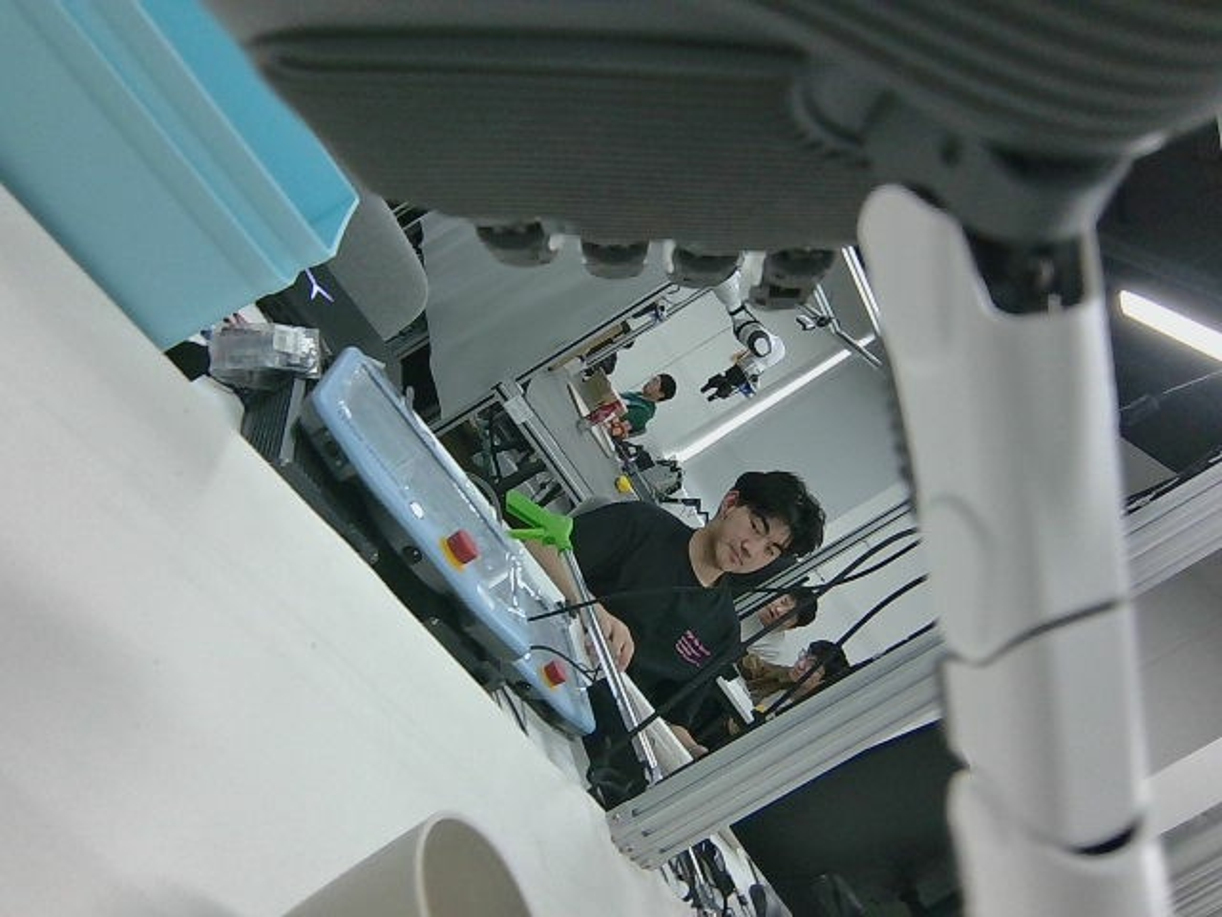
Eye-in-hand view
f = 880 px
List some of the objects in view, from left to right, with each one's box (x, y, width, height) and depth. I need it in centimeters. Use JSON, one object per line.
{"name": "light blue plastic bin", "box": [0, 0, 357, 348], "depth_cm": 48.0}
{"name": "light blue control panel", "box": [302, 348, 292, 386], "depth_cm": 74.8}

